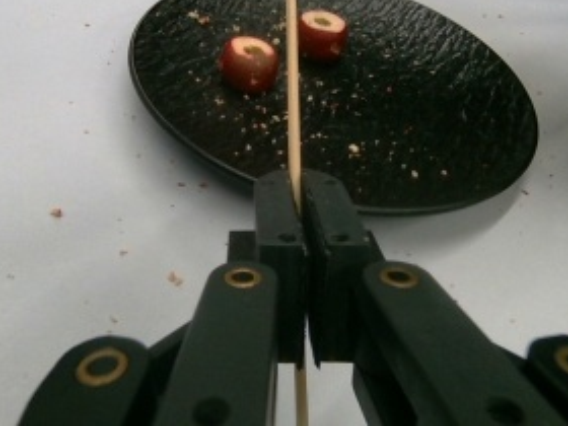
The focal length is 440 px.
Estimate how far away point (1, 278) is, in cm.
14.9
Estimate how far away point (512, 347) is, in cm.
15.5
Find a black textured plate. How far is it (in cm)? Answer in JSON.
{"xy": [418, 116], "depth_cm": 22.8}
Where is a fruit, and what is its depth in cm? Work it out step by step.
Position in the image: (248, 63)
Edges: (220, 64), (276, 64)
Size in pixels = 276 - 220 = 56 px
Real size ≈ 2.8 cm
Depth = focal length × real size / size in pixels = 440 × 2.8 / 56 = 22.0 cm
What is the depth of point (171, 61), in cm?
21.9
